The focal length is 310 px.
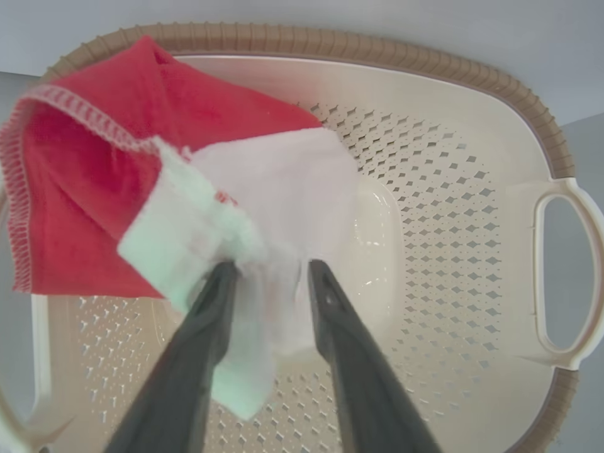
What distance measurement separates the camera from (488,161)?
188 mm

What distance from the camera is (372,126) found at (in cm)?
20.5

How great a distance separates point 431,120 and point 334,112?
0.190ft

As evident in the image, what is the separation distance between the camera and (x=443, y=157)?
20.5 centimetres

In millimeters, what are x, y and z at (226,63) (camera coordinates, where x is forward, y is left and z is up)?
(143, 36, 78)

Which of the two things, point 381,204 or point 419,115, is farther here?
point 381,204

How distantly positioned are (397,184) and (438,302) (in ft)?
0.291

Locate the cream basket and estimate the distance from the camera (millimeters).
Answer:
(372, 50), 153 millimeters

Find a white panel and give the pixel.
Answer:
[184,225]

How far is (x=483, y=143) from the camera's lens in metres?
0.186

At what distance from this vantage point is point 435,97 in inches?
6.96

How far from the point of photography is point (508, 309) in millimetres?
189

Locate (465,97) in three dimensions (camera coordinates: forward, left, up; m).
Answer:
(0.173, -0.088, 0.070)

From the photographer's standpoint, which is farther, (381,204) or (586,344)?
(381,204)

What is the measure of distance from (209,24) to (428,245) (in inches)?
7.70

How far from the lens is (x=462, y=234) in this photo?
21.1cm

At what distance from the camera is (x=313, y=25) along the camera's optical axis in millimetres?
144

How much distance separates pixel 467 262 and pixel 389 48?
13.9 cm
